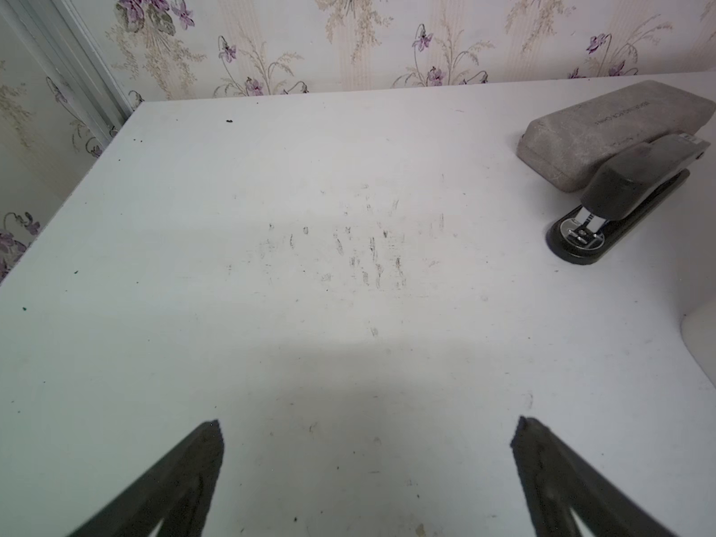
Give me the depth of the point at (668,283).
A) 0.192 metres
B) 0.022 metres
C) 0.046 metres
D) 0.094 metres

A

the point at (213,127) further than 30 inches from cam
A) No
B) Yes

A

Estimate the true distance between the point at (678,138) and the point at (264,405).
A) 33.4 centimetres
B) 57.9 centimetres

A

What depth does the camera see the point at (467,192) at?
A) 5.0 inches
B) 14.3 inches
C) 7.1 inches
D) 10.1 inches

D

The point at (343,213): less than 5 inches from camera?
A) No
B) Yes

A

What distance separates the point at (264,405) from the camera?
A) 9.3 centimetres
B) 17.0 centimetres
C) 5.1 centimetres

B

